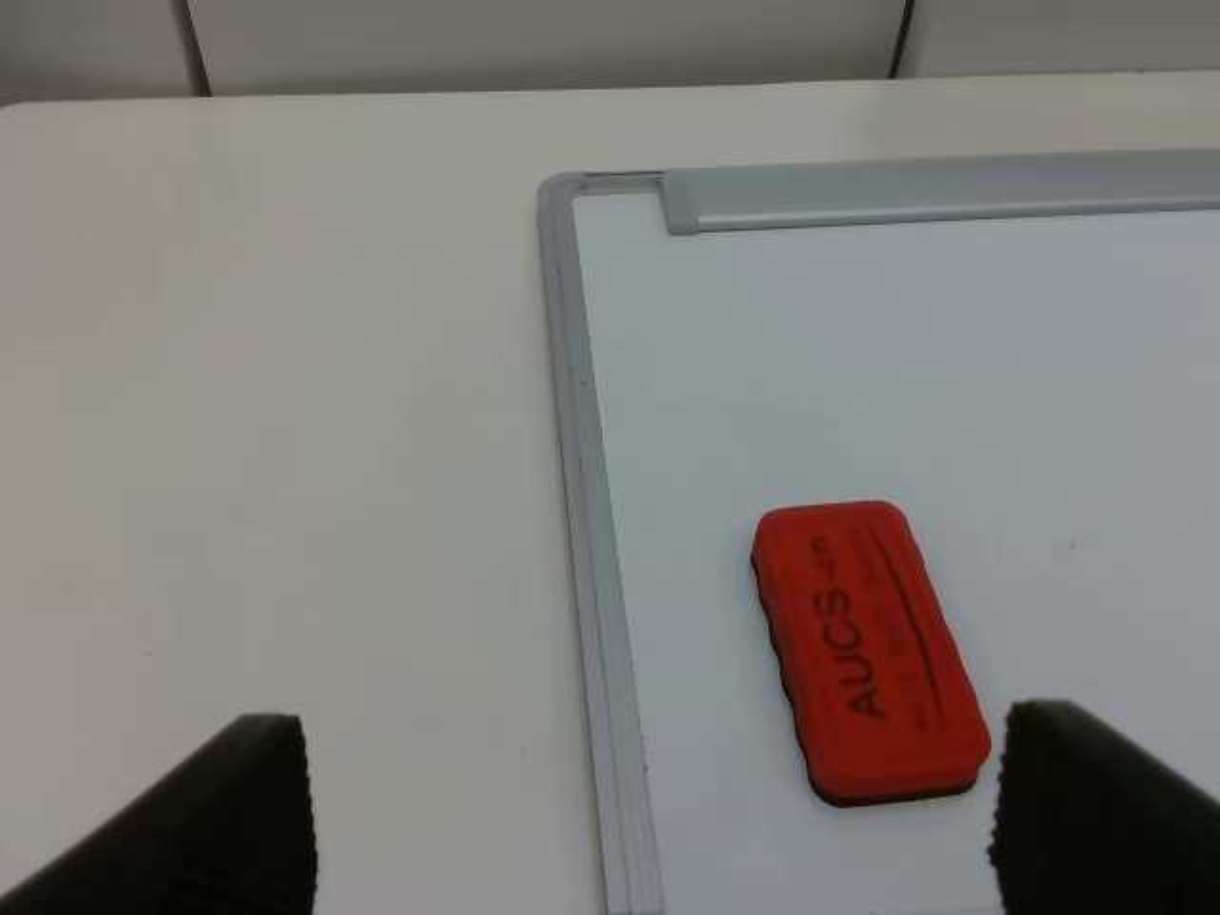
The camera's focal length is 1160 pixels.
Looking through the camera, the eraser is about 39.8 cm away.
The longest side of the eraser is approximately 11.3 cm.
